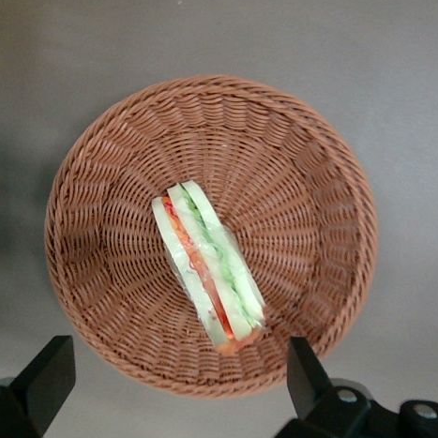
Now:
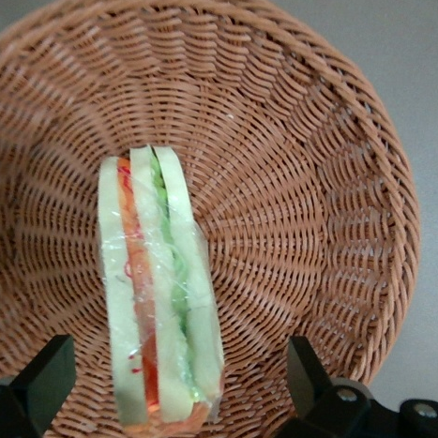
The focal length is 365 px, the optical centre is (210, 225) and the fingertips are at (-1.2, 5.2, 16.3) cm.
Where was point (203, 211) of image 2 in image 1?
[225, 214]
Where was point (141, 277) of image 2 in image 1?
[200, 267]
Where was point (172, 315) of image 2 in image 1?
[225, 283]
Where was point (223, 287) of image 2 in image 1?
[253, 259]
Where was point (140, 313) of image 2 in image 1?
[207, 287]
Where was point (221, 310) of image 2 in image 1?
[254, 273]
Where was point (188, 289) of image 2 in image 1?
[230, 266]
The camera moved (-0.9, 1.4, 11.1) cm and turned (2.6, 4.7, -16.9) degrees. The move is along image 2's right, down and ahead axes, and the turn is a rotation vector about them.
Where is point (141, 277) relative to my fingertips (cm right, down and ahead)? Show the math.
Match in image 1: (200, 267)
Lens distortion: small
With the camera's turn undone = (200, 267) rotated by (-2.6, -4.7, 16.9) degrees = (156, 275)
Shift in x = 156 - 141 = 15 px
Pixels from centre = 156 - 210 = -54 px
Depth = (focal length * move right - pixels from centre * move ahead) / shift = (365 * (-0.9) - (-54) * 11.1) / 15 = (-328.5 - (-599.4)) / 15 = 270.9 / 15 = 18.1 cm
Right of the camera = (x - centre x) * depth / focal length = (141 - 210) * 18.1 / 365 = -3.4 cm
Down from the camera = (y - centre y) * depth / focal length = (277 - 225) * 18.1 / 365 = 2.6 cm
Offset = (right, down, depth) - fingertips = (-3.4, 2.6, 18.1) - (-1.2, 5.2, 16.3) = (-2.2, -2.6, 1.8) cm
Is that point where the fingertips would close? no
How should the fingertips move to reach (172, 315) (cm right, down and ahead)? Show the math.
Match in image 1: (225, 283)
Lens distortion: small
With the camera's turn undone = (225, 283) rotated by (-2.6, -4.7, 16.9) degrees = (175, 297)
Shift in y = 297 - 315 = -18 px
Pixels from centre = 297 - 225 = 72 px
Depth = (focal length * move down - pixels from centre * move ahead) / shift = (365 * 1.4 - 72 * 11.1) / (-18) = (511 - 799.2) / (-18) = -288.2 / (-18) = 16.0 cm
Right of the camera = (x - centre x) * depth / focal length = (172 - 210) * 16.0 / 365 = -1.7 cm
Down from the camera = (y - centre y) * depth / focal length = (315 - 225) * 16.0 / 365 = 3.9 cm
Offset = (right, down, depth) - fingertips = (-1.7, 3.9, 16.0) - (-1.2, 5.2, 16.3) = (-0.5, -1.3, -0.3) cm
Is that point where the fingertips would close? maybe
